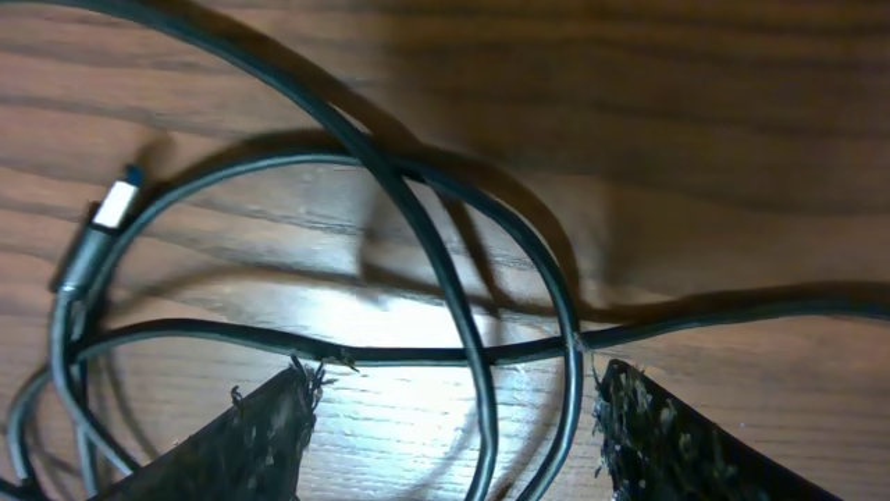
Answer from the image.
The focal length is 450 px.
Relative to where the gripper currently aims, the plug at 104,224 lies eighty-eight millimetres left and twenty-eight millimetres up.
Along the tool axis, the plug at 104,224 sits beyond the tool tip by thirty-seven millimetres.
